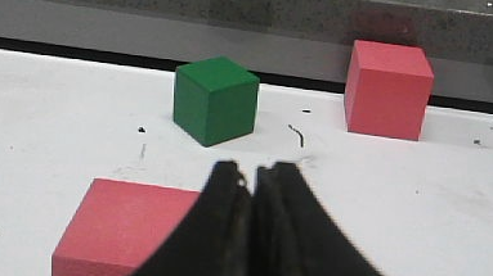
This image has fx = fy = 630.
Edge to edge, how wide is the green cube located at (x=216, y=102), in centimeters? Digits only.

6.5

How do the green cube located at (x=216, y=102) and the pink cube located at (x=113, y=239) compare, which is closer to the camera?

pink cube

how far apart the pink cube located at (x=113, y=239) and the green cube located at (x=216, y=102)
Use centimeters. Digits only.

18.9

